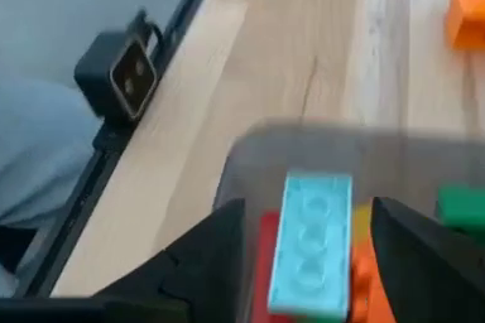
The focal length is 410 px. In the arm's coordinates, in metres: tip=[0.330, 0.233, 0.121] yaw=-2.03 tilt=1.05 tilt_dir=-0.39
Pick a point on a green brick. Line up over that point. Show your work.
Green brick: pixel (481, 212)
Going straight down, the gripper lands at: (314, 300)
Gap right in the picture ~ 0.072 m
Gap up in the picture ~ 0.032 m
Picture right, in the arm's axes = (cos(yaw), sin(yaw)) = (cos(-2.03), sin(-2.03)) = (-0.443, -0.896)
Picture up, in the arm's axes = (-sin(yaw), cos(yaw)) = (0.896, -0.443)
Move = gap right * picture right + gap up * picture up = 0.072 * (-0.443, -0.896) + 0.032 * (0.896, -0.443) = (-0.003, -0.079) m
Target = tip + move = (0.330, 0.233) + (-0.003, -0.079) = (0.327, 0.154) m
Distance to move = sqrt((-0.003)**2 + (-0.079)**2) = 0.079 m
Lined up already (within 0.02 m)? 0.079 >= 0.02, so no
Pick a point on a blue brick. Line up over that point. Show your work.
Blue brick: pixel (312, 249)
Going straight down, the gripper lands at: (314, 300)
Gap right in the picture ~ 0.001 m
Gap up in the picture ~ 0.021 m
Picture right, in the arm's axes = (cos(yaw), sin(yaw)) = (cos(-2.03), sin(-2.03)) = (-0.443, -0.896)
Picture up, in the arm's axes = (-sin(yaw), cos(yaw)) = (0.896, -0.443)
Move = gap right * picture right + gap up * picture up = 0.001 * (-0.443, -0.896) + 0.021 * (0.896, -0.443) = (0.018, -0.010) m
Target = tip + move = (0.330, 0.233) + (0.018, -0.010) = (0.348, 0.223) m
Distance to move = sqrt(0.018**2 + (-0.010)**2) = 0.021 m
Lined up already (within 0.02 m)? 0.021 >= 0.02, so no
